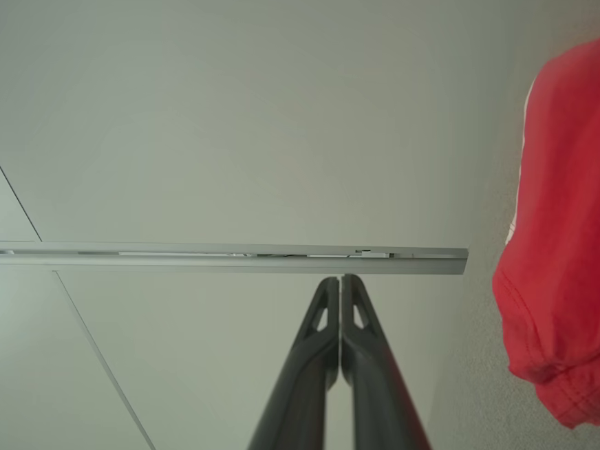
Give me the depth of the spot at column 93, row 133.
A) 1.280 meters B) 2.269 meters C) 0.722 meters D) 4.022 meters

C) 0.722 meters

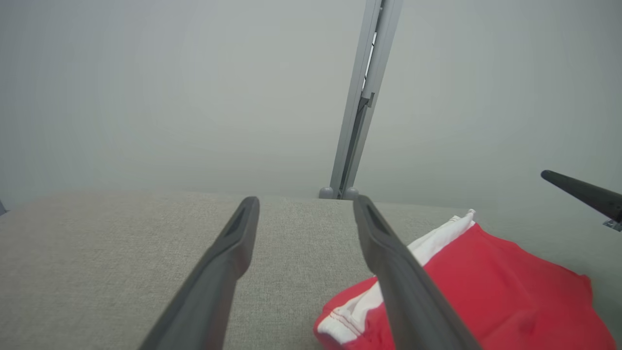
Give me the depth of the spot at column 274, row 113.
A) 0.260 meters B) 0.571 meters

B) 0.571 meters

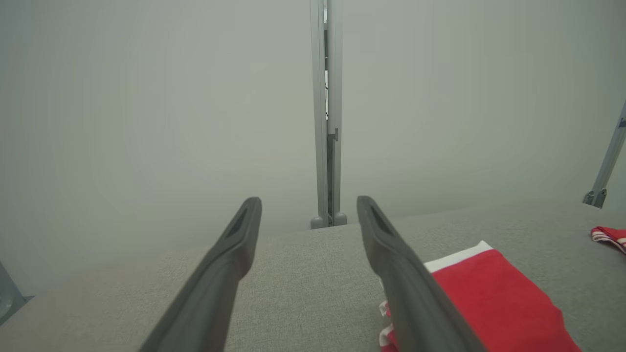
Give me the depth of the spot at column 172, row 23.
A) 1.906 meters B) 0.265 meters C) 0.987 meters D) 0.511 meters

D) 0.511 meters

